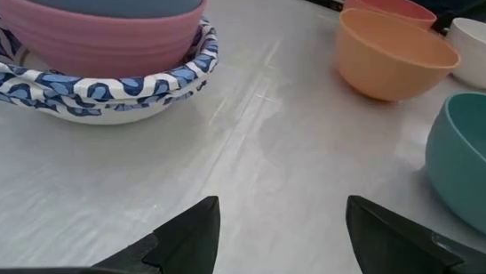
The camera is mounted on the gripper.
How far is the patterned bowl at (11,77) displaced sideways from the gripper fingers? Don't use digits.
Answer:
left sixteen centimetres
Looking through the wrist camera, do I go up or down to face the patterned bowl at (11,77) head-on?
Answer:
up
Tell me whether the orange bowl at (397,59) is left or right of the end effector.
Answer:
right
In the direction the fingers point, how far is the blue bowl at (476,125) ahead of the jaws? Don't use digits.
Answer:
twenty centimetres
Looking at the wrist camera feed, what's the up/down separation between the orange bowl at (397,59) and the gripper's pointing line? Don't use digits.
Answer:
up five centimetres
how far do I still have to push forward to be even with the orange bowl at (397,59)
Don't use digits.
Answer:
twenty-five centimetres
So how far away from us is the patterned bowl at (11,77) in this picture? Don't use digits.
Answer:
seventeen centimetres
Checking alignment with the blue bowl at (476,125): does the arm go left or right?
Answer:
right
